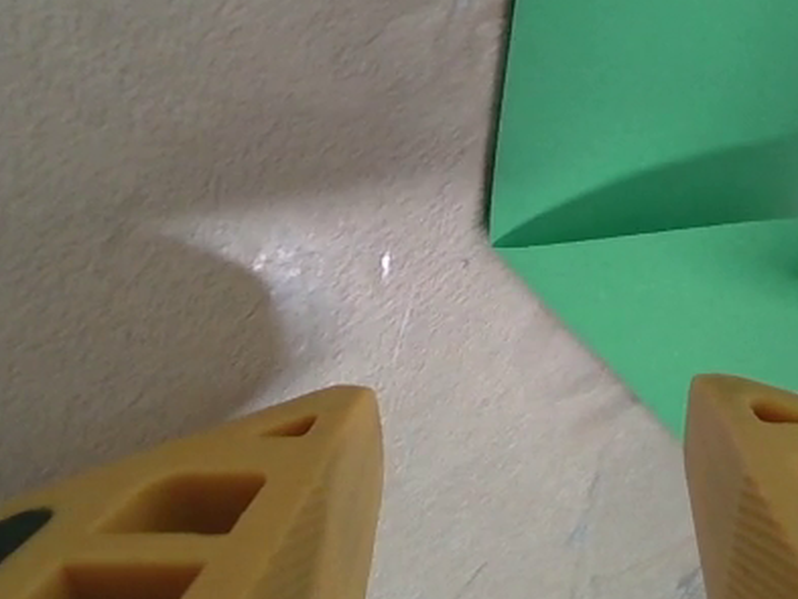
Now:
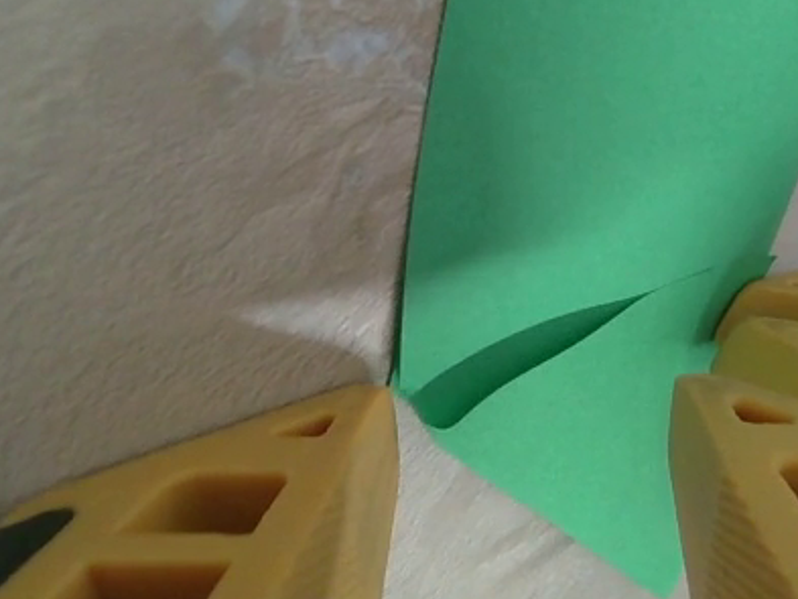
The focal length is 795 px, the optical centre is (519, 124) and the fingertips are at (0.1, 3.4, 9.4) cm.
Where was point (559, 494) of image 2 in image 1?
[632, 354]
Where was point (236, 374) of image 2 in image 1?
[376, 159]
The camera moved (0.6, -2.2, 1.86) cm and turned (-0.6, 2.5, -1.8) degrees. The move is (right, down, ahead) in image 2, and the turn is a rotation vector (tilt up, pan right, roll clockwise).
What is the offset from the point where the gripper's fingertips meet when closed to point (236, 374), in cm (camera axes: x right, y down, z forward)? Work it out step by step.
Same point in image 1: (376, 159)
Lens distortion: small
Without the rotation = (376, 159) rotated by (0.6, -2.5, 1.8) degrees = (339, 146)
Shift in y = 146 - 374 = -228 px
Pixels from centre = 146 - 124 = 22 px
Depth = (focal length × move down - pixels from centre × move ahead) / shift = (795 × (-2.2) - 22 × 1.86) / (-228) = (-1749 - 40.92) / (-228) = -1789.92 / (-228) = 7.9 cm
Right of the camera = (x - centre x) × depth / focal length = (236 - 519) × 7.9 / 795 = -2.8 cm
Down from the camera = (y - centre y) × depth / focal length = (374 - 124) × 7.9 / 795 = 2.5 cm
From the fingertips = (right, down, depth) - fingertips = (-2.8, 2.5, 7.9) - (0.1, 3.4, 9.4) = (-2.9, -0.9, -1.5) cm
Between the fingers? maybe
